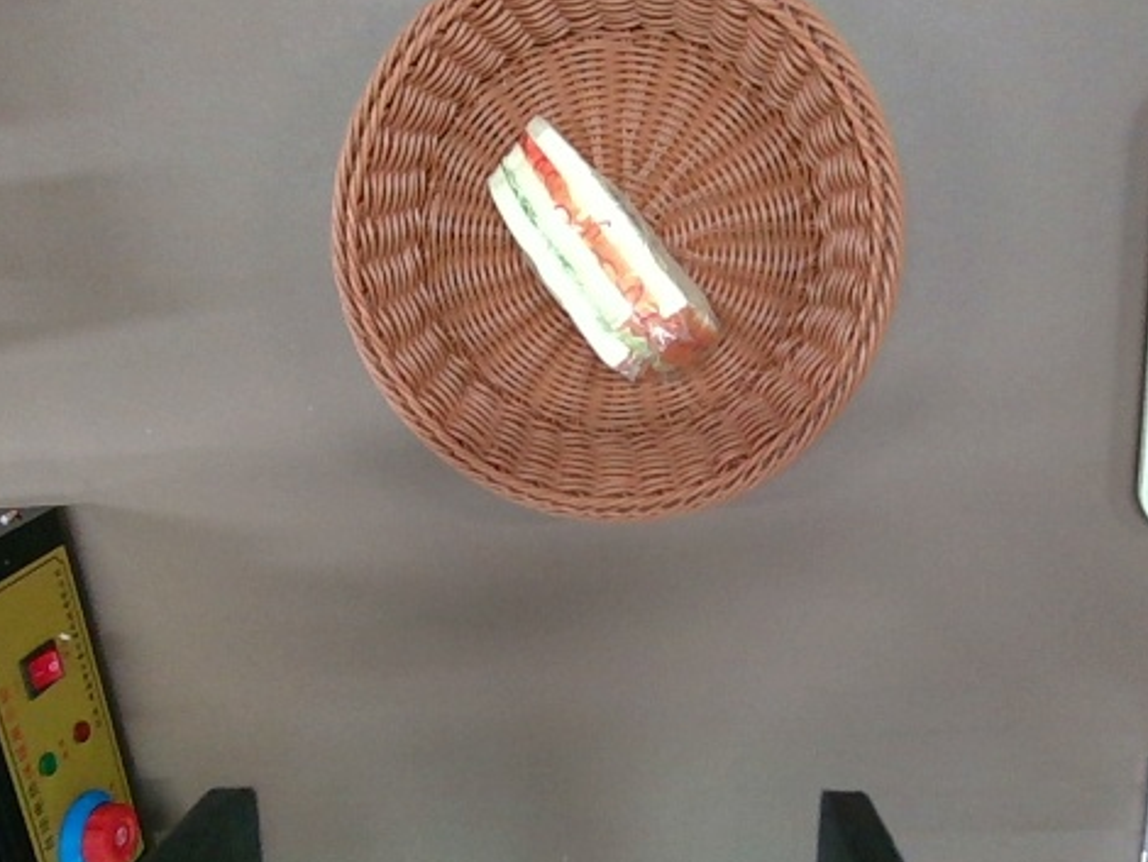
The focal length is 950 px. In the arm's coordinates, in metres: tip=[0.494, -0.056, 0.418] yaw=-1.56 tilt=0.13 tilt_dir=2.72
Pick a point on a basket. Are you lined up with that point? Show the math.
Basket: at (694, 79)
Going straight down, the gripper lands at: (629, 395)
Gap right in the image ~ 0.035 m
Gap up in the image ~ 0.170 m
Image right, in the arm's axes = (cos(yaw), sin(yaw)) = (cos(-1.56), sin(-1.56)) = (0.011, -1.000)
Image up, in the arm's axes = (-sin(yaw), cos(yaw)) = (1.000, 0.011)
Move = gap right * image right + gap up * image up = 0.035 * (0.011, -1.000) + 0.170 * (1.000, 0.011) = (0.170, -0.033) m
Target = tip + move = (0.494, -0.056) + (0.170, -0.033) = (0.664, -0.089) m
Distance to move = sqrt(0.170**2 + (-0.033)**2) = 0.173 m
Lined up (within 0.02 m)? 0.173 >= 0.02, so no
